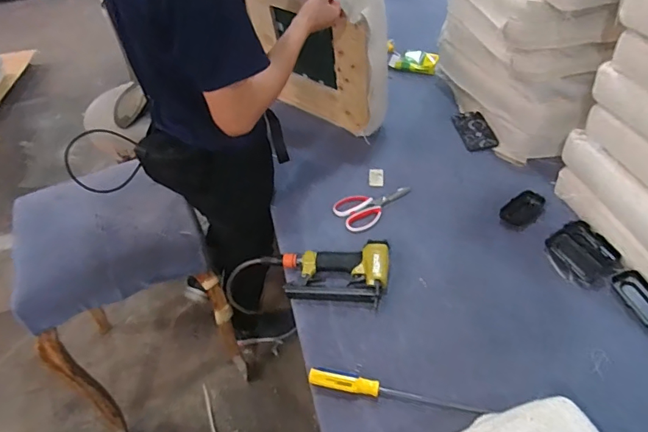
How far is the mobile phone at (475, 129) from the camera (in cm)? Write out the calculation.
Opposite edges: (464, 112), (485, 150)
Real span parallel to the image plane ≈ 11.9 cm
Apparent span = sqrt((485 - 464)^2 + (150 - 112)^2) = 43 px
Focal length ≈ 460 px
Distance = focal length * real span / apparent span = 460 * 11.9 / 43 = 127.3 cm
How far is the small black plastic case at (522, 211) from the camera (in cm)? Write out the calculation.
Opposite edges: (507, 225), (539, 194)
Real span parallel to the image plane ≈ 10.1 cm
Apparent span = sqrt((539 - 507)^2 + (225 - 194)^2) = 45 px
Distance = focal length * real span / apparent span = 460 * 10.1 / 45 = 103.2 cm
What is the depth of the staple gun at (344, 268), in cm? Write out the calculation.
Opposite edges: (283, 256), (390, 256)
Real span parallel to the image plane ≈ 21.5 cm
Apparent span = 390 - 283 = 107 px
Distance = focal length * real span / apparent span = 460 * 21.5 / 107 = 92.4 cm
